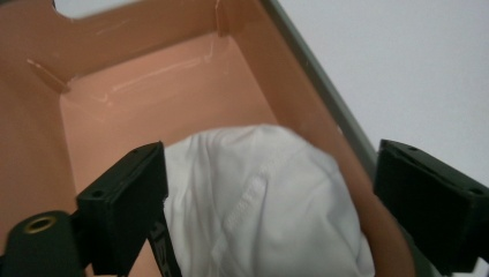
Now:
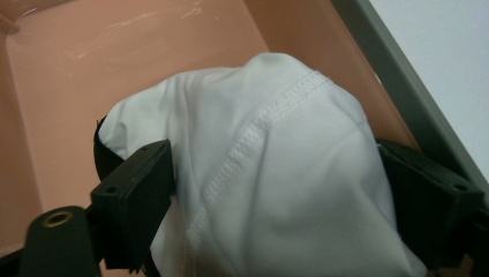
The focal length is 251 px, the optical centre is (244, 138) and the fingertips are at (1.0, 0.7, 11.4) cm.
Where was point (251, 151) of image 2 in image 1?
[257, 194]
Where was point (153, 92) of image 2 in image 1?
[181, 146]
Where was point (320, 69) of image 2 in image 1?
[304, 132]
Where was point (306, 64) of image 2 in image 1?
[294, 129]
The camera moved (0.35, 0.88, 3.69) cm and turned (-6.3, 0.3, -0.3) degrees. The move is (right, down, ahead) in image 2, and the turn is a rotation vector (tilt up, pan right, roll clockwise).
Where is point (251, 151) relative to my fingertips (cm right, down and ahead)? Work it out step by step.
Same point in image 1: (257, 194)
Lens distortion: small
Corrected for the turn = (257, 194) rotated by (6.3, -0.3, 0.3) degrees = (255, 166)
Shift in y = 166 - 151 = 15 px
Pixels from centre = 166 - 138 = 28 px
Depth = (focal length × move down - pixels from centre × move ahead) / shift = (251 × 0.88 - 28 × 3.69) / 15 = (220.88 - 103.32) / 15 = 117.56 / 15 = 7.8 cm
Right of the camera = (x - centre x) × depth / focal length = (251 - 244) × 7.8 / 251 = 0.2 cm
Down from the camera = (y - centre y) × depth / focal length = (151 - 138) × 7.8 / 251 = 0.4 cm
Offset = (right, down, depth) - fingertips = (0.2, 0.4, 7.8) - (1.0, 0.7, 11.4) = (-0.8, -0.3, -3.6) cm
Between the fingers? maybe
